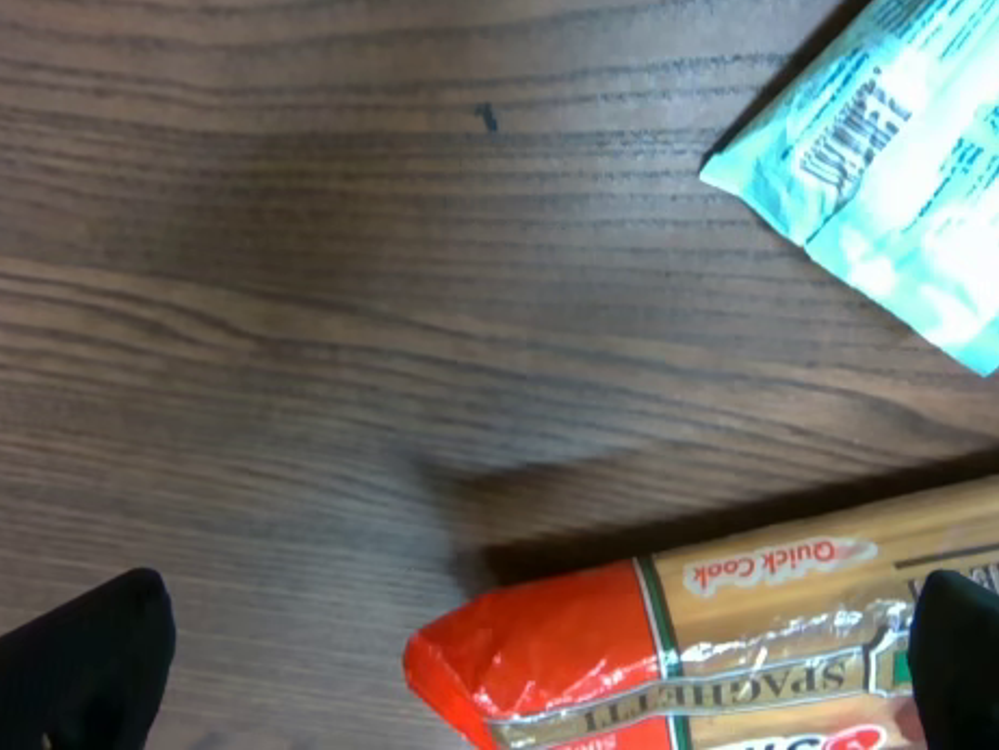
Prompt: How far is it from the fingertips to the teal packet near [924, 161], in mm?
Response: Approx. 137 millimetres

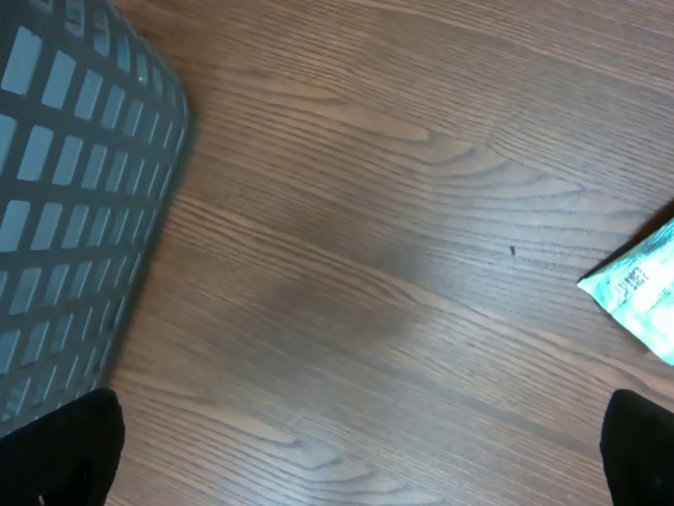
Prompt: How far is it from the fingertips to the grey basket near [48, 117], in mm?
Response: Approx. 216 millimetres

